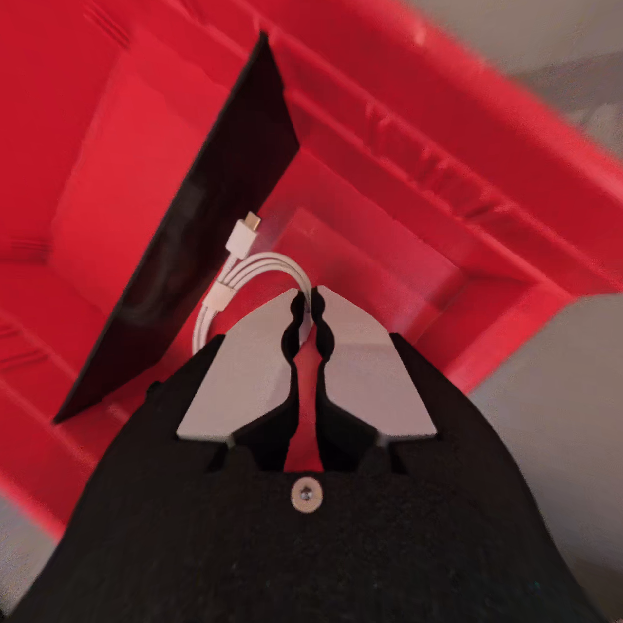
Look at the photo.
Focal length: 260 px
Between pixel 420,560 and the red bin near 388,139, the nearer to the camera turns out to be pixel 420,560.
Depth-wise, of the black divider near 214,214 and pixel 466,207, the nearer is pixel 466,207.
Looking through the camera, pixel 555,200 is about 7 cm away.
Seen from the camera, pixel 200,141 lies at a depth of 17 cm.
